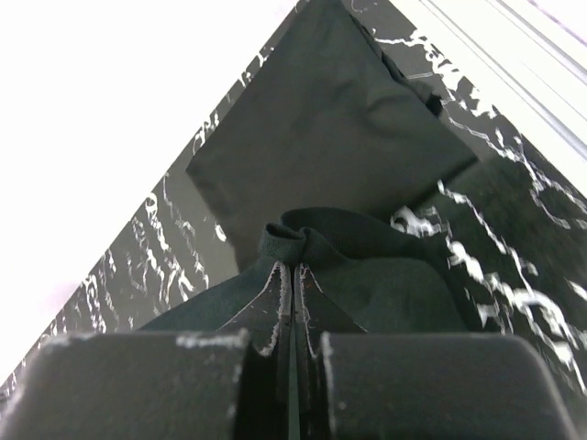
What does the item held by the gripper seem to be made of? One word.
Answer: Fabric
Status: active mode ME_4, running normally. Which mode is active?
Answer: Mode ME_4
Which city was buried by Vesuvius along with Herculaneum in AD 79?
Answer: Pompeii was buried along with Herculaneum.
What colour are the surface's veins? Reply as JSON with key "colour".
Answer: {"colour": "white"}
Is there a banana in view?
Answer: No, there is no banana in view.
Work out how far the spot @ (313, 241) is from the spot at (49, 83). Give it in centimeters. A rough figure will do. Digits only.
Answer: 31
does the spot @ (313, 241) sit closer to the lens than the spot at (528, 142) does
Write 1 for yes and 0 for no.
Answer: 1
